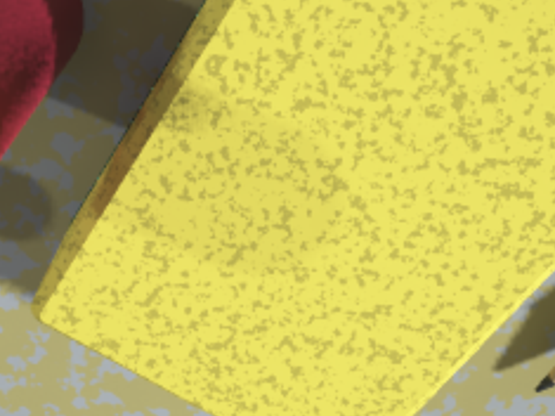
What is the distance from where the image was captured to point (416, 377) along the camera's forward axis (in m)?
0.15

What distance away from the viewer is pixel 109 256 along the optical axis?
14.4 centimetres

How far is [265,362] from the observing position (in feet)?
0.49

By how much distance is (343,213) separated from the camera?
13.8 cm

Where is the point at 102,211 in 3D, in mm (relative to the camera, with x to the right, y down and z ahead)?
(-25, 1, 140)

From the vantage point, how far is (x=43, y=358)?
7.54 inches

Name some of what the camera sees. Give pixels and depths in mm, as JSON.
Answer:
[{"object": "sponge", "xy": [388, 128], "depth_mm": 132}]

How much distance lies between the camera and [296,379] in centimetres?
15.2

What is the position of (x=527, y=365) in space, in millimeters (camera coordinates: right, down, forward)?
(46, 29, 186)

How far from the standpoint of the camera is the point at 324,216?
139 mm

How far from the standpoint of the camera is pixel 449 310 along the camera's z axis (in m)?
0.14
